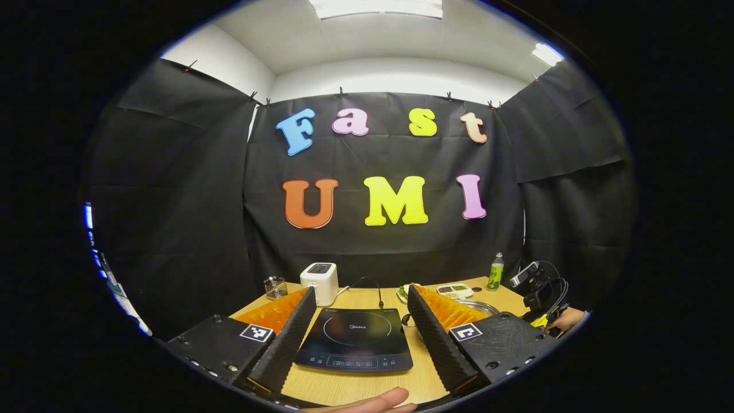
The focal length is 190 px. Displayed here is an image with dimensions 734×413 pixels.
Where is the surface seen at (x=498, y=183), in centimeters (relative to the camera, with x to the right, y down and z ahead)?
(82.6, -18.4, 90.9)

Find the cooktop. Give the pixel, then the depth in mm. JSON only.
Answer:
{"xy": [354, 344], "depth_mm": 338}

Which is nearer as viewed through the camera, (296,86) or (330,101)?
(330,101)

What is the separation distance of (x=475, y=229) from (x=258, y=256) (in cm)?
125.3

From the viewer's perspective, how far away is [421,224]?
3.075 ft

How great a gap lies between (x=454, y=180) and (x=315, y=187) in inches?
30.73

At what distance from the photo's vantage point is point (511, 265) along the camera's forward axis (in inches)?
30.29

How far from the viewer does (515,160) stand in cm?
88.3

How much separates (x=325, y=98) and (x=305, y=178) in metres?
0.67

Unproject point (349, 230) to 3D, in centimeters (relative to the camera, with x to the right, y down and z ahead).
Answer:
(-7.9, 12.3, 94.0)

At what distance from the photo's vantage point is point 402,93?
103.0 centimetres

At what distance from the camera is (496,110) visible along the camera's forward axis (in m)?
0.95

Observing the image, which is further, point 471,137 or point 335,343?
point 471,137

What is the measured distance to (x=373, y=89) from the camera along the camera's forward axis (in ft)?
3.83

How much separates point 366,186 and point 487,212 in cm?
73.7

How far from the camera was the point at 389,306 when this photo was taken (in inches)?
24.27

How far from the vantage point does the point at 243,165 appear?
3.029 ft

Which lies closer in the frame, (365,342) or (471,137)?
(365,342)
